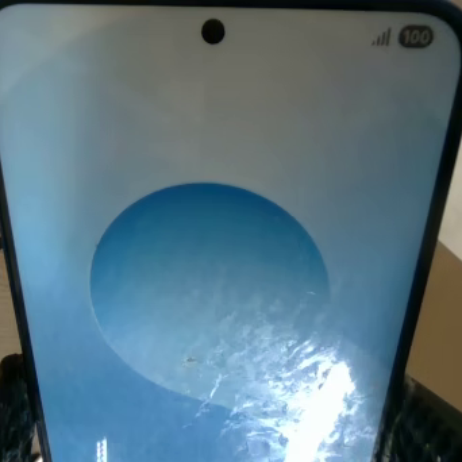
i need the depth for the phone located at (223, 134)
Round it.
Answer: Looks like 7 cm.
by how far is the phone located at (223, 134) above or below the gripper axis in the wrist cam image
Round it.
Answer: Shift 6 cm up to line up.
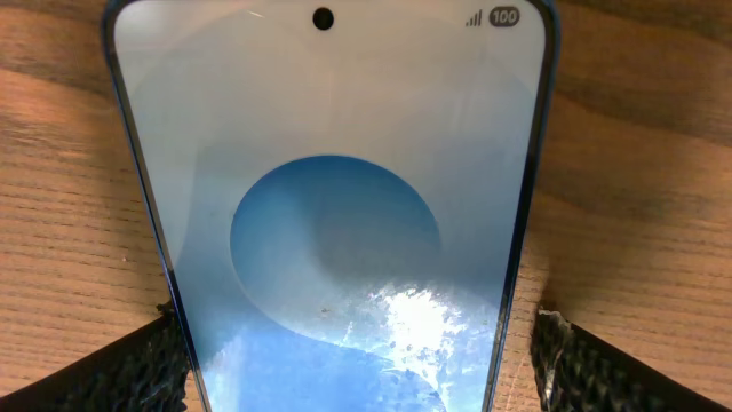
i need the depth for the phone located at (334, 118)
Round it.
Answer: Looks like 7 cm.
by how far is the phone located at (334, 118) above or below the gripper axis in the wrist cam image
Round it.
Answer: Shift 6 cm up to line up.
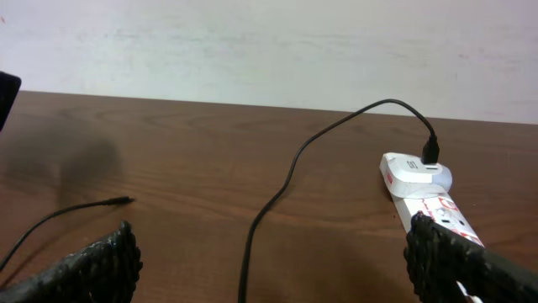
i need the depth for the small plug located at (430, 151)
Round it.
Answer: Looks like 33 cm.
